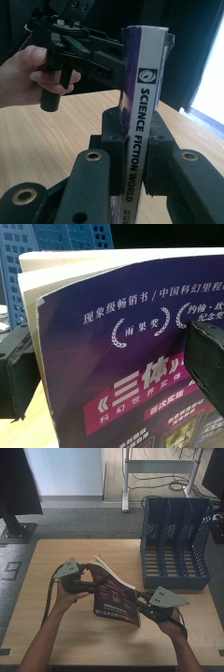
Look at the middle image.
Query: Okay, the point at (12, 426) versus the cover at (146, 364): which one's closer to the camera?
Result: cover at (146, 364)
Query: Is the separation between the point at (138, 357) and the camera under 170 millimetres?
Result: yes
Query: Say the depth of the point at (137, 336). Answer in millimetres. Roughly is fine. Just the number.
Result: 99
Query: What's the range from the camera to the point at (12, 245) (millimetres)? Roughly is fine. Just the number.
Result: 332
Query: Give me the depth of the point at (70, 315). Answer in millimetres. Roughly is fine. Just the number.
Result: 75
